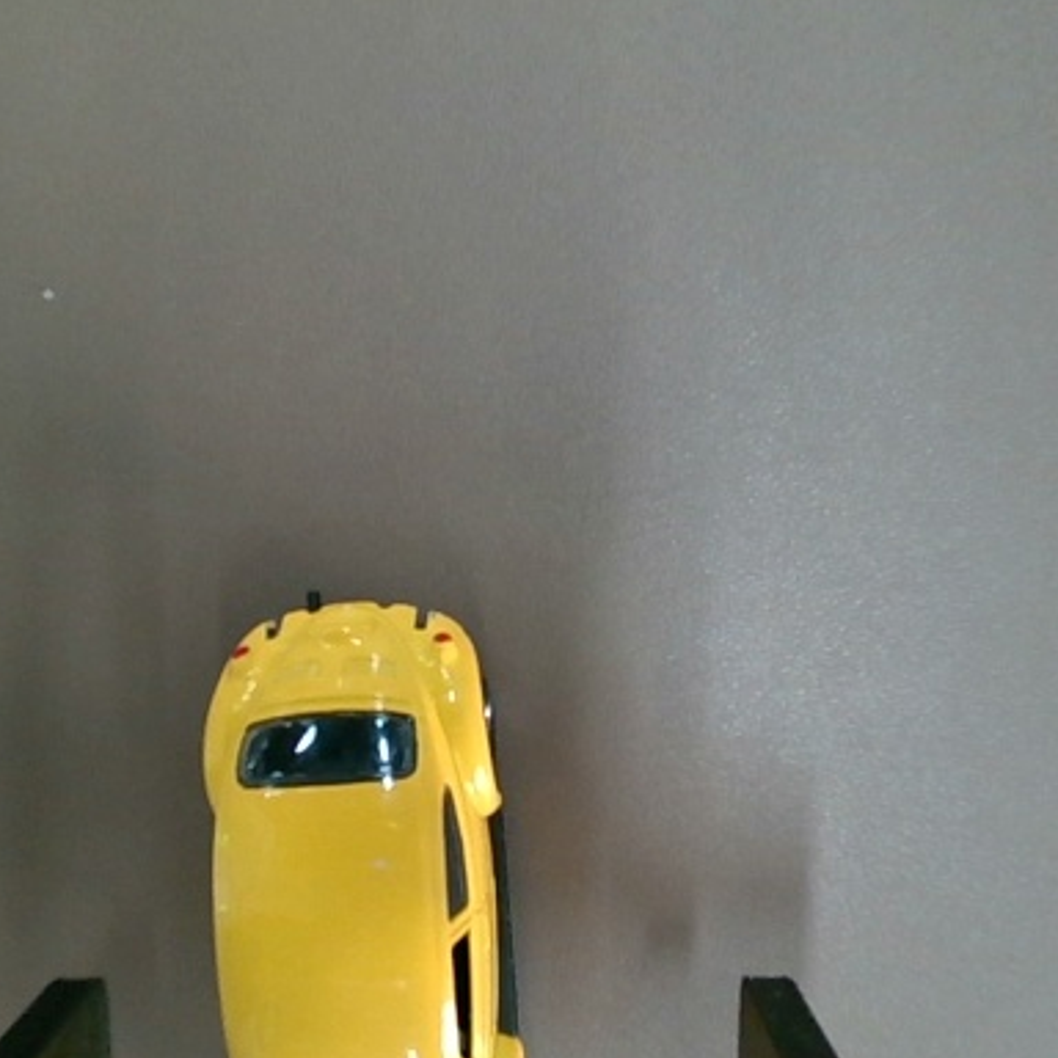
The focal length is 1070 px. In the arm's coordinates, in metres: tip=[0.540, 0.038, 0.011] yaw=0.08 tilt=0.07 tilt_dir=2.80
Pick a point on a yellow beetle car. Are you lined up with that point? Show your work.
Yellow beetle car: pixel (359, 927)
Going straight down, the gripper lands at: (426, 999)
Error right in the image: about -0.008 m
Error up in the image: about 0.017 m
Image right, in the arm's axes = (cos(yaw), sin(yaw)) = (cos(0.08), sin(0.08)) = (0.997, 0.080)
Image up, in the arm's axes = (-sin(yaw), cos(yaw)) = (-0.080, 0.997)
Move = error right * image right + error up * image up = -0.008 * (0.997, 0.080) + 0.017 * (-0.080, 0.997) = (-0.009, 0.016) m
New position = tip + move = (0.540, 0.038) + (-0.009, 0.016) = (0.531, 0.054) m
Distance to move = sqrt((-0.009)^2 + 0.016^2) = 0.018 m
Lined up (within 0.02 m)? 0.018 < 0.02, so yes
